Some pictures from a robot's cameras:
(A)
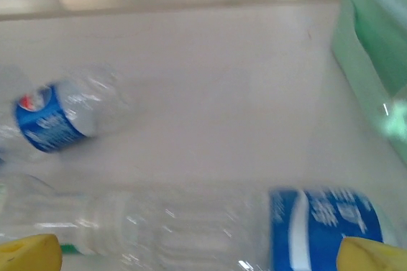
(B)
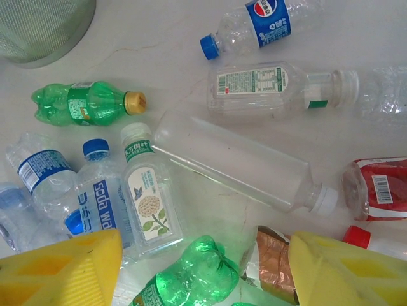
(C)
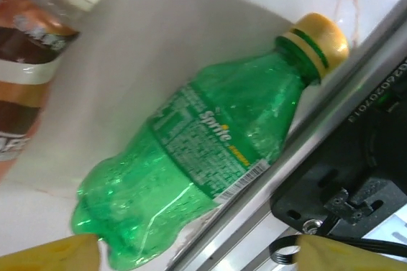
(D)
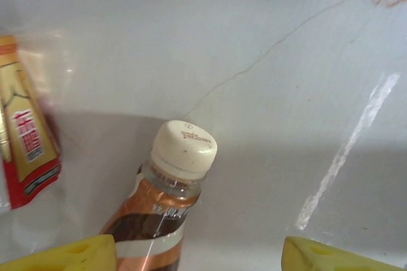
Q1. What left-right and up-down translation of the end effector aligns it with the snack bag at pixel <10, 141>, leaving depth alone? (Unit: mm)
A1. left 99, up 10

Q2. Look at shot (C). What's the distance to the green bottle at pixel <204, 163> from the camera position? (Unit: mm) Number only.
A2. 125

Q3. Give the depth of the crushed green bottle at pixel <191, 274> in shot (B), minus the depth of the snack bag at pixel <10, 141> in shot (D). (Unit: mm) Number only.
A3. 94

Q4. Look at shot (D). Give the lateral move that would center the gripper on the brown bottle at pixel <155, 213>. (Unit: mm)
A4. left 22

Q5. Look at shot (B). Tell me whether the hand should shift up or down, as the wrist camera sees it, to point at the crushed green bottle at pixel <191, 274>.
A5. down

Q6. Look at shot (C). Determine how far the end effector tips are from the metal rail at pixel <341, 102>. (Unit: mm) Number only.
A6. 132

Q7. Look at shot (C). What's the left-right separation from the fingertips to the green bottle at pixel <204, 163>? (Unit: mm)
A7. right 2

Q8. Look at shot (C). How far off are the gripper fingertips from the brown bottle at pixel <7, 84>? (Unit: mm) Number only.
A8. 117

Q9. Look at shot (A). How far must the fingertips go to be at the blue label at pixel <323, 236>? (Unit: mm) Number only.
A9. 59

